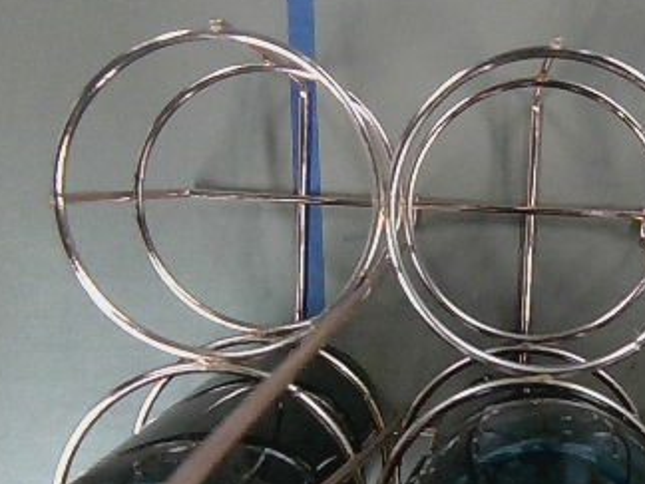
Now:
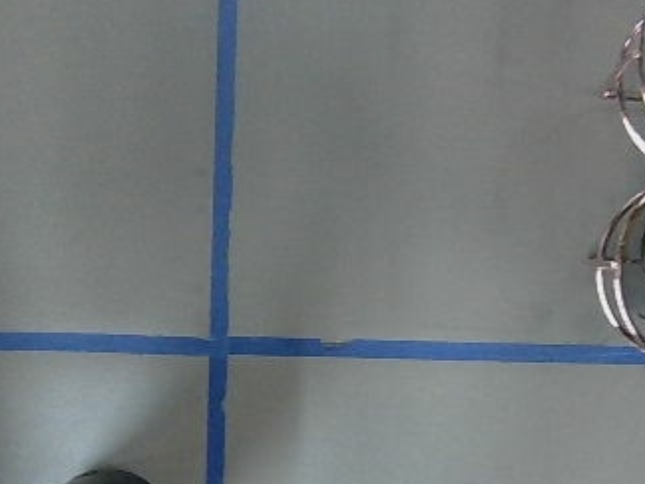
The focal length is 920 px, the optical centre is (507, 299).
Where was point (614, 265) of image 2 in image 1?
hidden
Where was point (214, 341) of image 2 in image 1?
out of view
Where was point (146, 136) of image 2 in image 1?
out of view
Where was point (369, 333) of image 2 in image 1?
out of view
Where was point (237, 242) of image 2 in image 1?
out of view
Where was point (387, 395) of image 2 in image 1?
out of view
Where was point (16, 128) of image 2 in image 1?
out of view
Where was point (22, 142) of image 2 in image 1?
out of view
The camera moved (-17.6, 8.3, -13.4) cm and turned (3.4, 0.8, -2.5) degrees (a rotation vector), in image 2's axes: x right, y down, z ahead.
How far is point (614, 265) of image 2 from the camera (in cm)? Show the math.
Match in image 1: hidden, so can't triangulate
Depth by eye ≈ 48.7 cm
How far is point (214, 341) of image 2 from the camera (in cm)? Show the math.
Match in image 1: out of view, so can't triangulate
Depth by eye ≈ 49.0 cm
